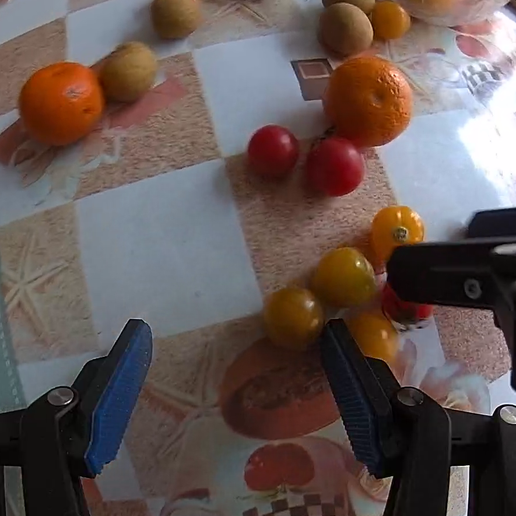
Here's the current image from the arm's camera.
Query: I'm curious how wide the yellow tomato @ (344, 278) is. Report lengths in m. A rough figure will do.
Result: 0.02 m
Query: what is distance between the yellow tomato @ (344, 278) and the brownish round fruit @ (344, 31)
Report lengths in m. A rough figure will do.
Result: 0.11 m
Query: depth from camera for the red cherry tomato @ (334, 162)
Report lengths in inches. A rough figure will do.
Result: 5 in
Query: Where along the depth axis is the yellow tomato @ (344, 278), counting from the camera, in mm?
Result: 115 mm
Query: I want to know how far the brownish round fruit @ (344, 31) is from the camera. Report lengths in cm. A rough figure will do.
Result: 14 cm
